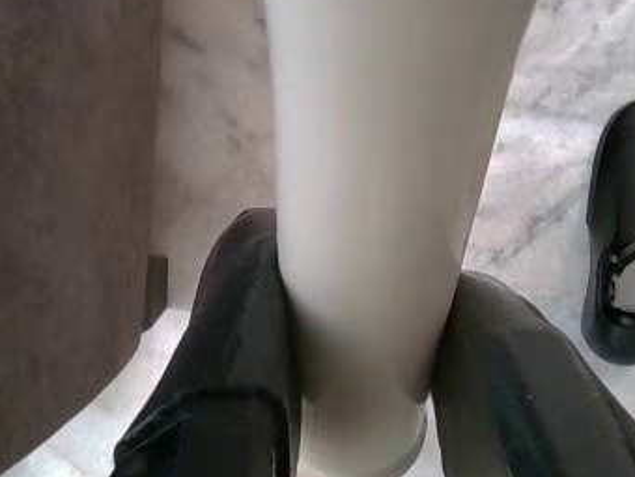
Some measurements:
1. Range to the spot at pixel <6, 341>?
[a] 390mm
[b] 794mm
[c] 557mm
a
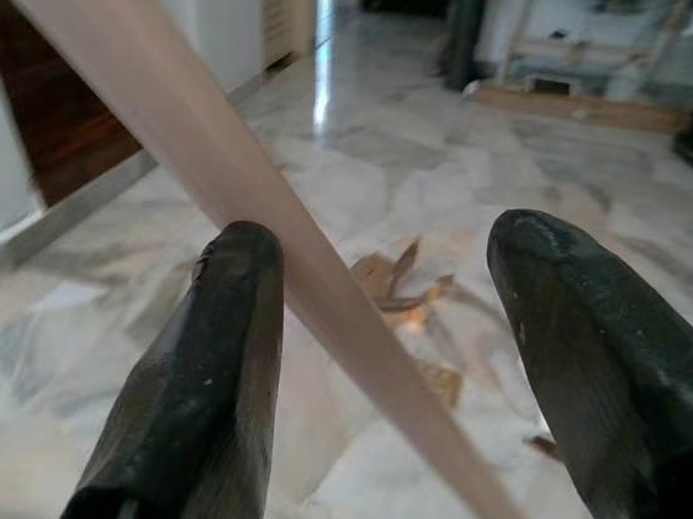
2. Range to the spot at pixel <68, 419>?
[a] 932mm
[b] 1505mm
a
